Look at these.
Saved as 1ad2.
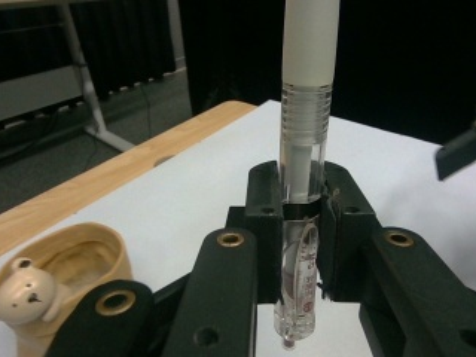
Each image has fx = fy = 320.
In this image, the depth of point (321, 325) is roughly 25.3 centimeters.
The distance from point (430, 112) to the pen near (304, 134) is 108.2 centimeters.
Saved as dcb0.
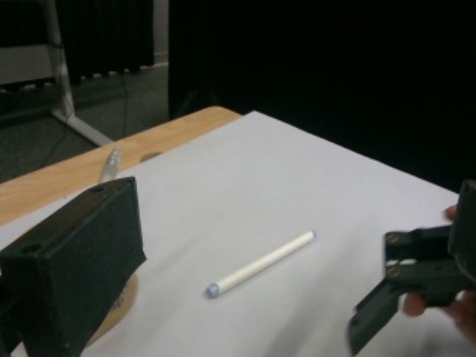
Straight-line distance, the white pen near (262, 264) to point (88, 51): 226.7 centimeters.
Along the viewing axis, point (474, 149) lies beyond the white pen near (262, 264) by 59.2 centimeters.
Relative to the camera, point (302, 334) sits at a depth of 27.9 centimeters.
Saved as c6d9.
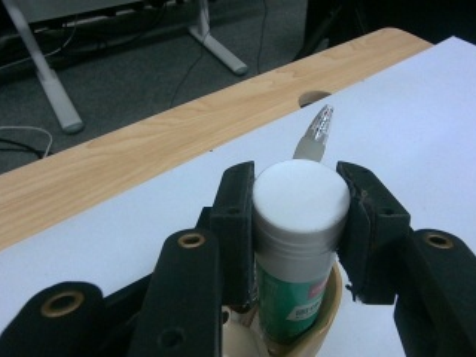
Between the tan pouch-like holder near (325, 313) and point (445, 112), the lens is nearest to the tan pouch-like holder near (325, 313).
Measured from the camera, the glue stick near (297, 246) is 8.3 centimeters away.
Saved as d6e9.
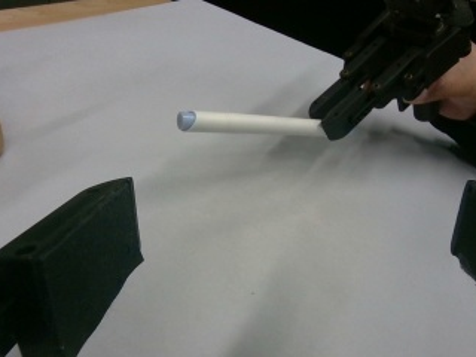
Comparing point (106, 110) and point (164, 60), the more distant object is point (164, 60).
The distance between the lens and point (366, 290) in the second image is 32.5 centimeters.
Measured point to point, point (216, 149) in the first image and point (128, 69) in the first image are 209.2 centimeters apart.
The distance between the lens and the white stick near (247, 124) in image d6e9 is 20.4 centimeters.
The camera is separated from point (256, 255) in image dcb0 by 35.0 centimeters.
